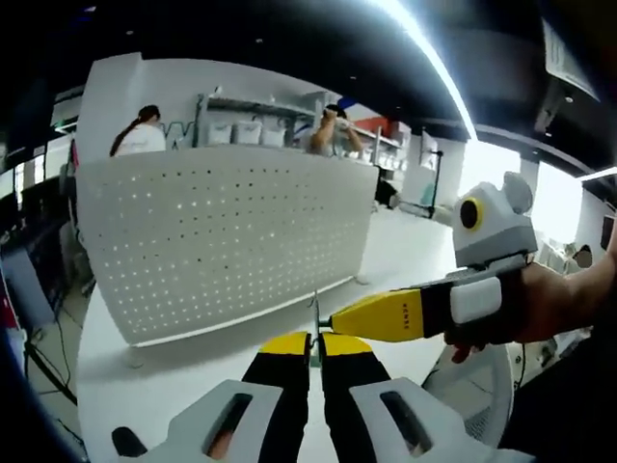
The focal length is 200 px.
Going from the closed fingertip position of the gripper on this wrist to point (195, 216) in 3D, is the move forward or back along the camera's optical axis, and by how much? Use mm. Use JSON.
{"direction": "forward", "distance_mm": 175}

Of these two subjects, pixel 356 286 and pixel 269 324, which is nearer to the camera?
pixel 269 324

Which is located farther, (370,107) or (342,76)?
(370,107)

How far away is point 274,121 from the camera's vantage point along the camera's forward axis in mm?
2665

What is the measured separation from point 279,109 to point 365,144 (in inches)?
74.65

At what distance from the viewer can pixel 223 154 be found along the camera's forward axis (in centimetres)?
29.4

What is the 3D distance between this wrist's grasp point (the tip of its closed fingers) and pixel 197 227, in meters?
0.271

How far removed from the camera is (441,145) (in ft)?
14.077

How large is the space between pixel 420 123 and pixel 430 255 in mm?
4713

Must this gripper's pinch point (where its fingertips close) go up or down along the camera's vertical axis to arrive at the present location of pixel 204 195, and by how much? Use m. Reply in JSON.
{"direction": "up", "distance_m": 0.117}

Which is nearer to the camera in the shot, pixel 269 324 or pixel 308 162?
pixel 308 162

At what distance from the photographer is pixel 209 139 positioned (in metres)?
1.750

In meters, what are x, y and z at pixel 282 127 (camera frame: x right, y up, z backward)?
(-0.433, 1.642, -2.791)

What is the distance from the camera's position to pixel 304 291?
0.540m

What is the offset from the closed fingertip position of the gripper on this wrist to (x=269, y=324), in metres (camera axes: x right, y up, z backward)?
(-0.095, -0.156, -0.315)

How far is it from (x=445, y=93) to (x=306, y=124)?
2.665 metres

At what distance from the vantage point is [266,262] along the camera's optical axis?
42.7 centimetres

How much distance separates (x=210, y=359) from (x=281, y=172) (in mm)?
396

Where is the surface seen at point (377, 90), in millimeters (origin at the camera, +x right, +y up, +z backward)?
(1207, 2662, -2911)

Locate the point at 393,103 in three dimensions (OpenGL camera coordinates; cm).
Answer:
(169.7, 272.0, -333.0)

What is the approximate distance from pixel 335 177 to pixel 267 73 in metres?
3.007

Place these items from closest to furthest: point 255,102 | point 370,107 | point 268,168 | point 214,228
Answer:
point 214,228 < point 268,168 < point 255,102 < point 370,107

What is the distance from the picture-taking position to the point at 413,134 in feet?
14.883

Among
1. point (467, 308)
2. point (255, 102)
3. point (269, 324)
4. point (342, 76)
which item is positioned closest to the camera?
point (467, 308)

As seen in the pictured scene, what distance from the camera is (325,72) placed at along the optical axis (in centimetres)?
250.8

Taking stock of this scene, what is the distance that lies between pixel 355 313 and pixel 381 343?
1.303 ft

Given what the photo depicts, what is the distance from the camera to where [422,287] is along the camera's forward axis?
0.089 metres
